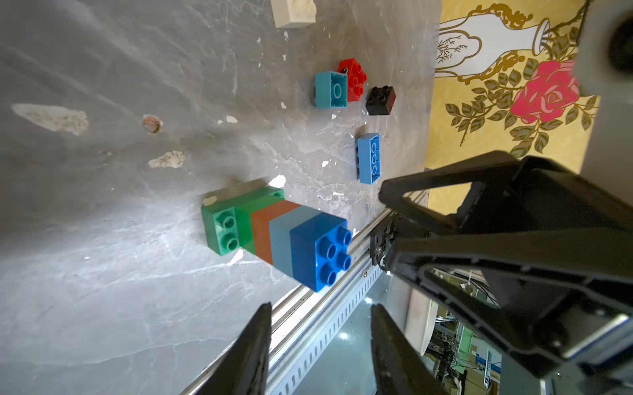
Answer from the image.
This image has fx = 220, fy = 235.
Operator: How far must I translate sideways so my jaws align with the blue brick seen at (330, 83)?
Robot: 0.5 inches right
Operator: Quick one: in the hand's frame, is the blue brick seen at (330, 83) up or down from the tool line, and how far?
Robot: 3.1 inches up
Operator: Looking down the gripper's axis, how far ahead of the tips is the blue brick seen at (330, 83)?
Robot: 6.9 inches
